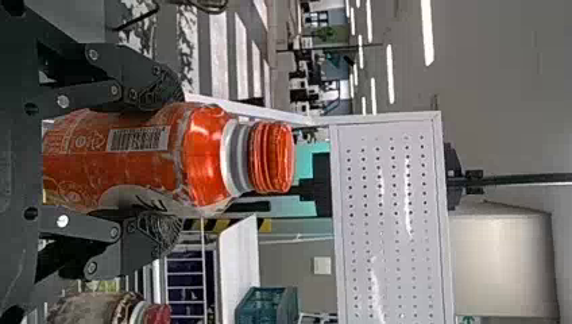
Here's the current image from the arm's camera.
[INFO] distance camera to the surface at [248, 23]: 4.94 m
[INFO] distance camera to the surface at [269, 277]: 2.18 m
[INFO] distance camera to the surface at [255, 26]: 5.44 m
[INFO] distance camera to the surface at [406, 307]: 0.50 m
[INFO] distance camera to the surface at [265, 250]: 2.19 m
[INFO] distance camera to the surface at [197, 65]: 2.88 m
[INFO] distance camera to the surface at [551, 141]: 1.90 m
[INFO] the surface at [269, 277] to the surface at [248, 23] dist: 4.26 m
